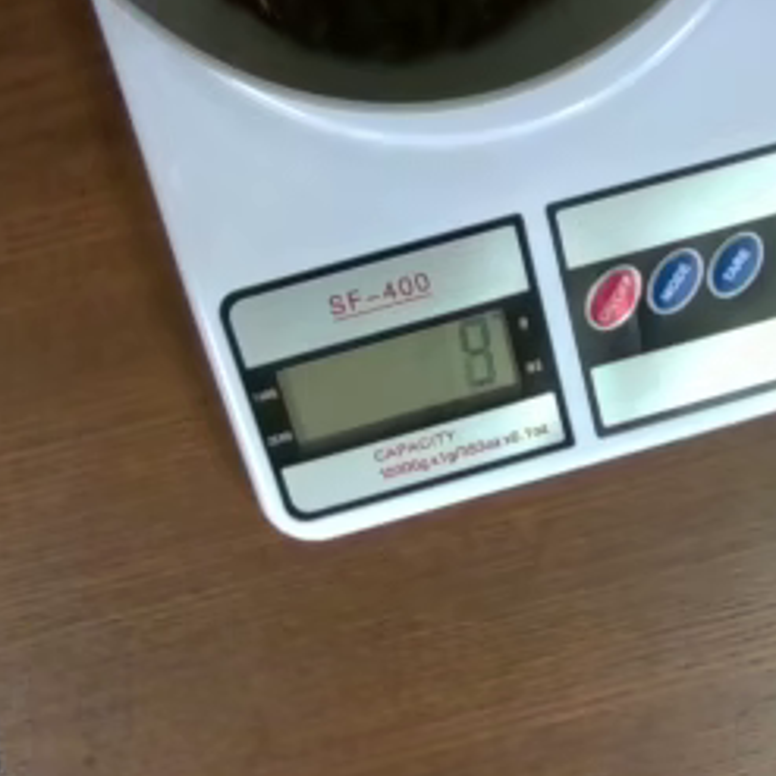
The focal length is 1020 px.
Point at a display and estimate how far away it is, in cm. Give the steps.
Position in the image: (444, 366)
Edges: (290, 411), (510, 346)
Apparent size = √((510 − 290)² + (411 − 346)²) = 229 px
Real size ≈ 5.1 cm
Distance = focal length × real size / apparent size = 1020 × 5.1 / 229 = 22.7 cm
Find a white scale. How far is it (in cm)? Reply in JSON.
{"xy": [529, 290], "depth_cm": 22.7}
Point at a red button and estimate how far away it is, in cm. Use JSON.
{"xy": [620, 287], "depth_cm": 22.9}
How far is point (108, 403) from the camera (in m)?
0.242
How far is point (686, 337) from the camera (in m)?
0.235
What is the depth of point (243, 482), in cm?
24.8
